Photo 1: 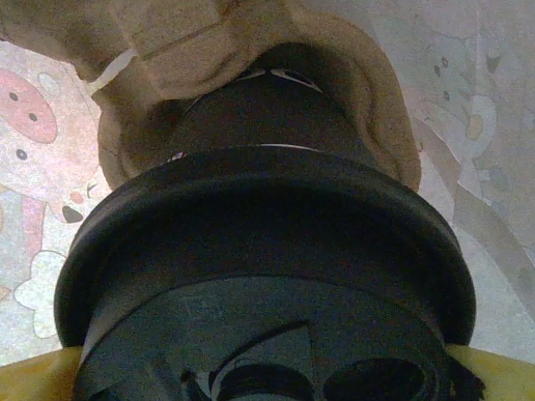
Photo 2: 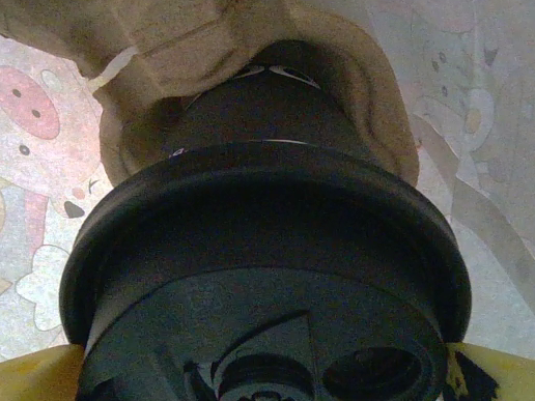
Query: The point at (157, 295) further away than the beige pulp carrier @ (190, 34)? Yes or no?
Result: No
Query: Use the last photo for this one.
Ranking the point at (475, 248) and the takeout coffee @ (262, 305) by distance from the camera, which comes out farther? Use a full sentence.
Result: Ranking the point at (475, 248) and the takeout coffee @ (262, 305) by depth, the farther comes out as the point at (475, 248).
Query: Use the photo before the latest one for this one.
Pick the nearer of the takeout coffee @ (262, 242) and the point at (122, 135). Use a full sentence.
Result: Between the takeout coffee @ (262, 242) and the point at (122, 135), the one more in the foreground is the takeout coffee @ (262, 242).
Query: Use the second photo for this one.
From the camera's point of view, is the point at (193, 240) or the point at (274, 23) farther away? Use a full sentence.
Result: Of the point at (274, 23) and the point at (193, 240), the one with the larger depth is the point at (274, 23).
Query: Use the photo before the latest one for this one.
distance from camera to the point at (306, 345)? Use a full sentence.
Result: The camera sees the point at (306, 345) at a depth of 6.8 cm.
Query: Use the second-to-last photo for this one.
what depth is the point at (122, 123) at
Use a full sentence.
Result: Relative to the camera, the point at (122, 123) sits at a depth of 13.5 cm.
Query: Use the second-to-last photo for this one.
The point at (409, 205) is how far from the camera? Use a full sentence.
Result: Along the camera's viewing axis, the point at (409, 205) is 7.2 cm out.
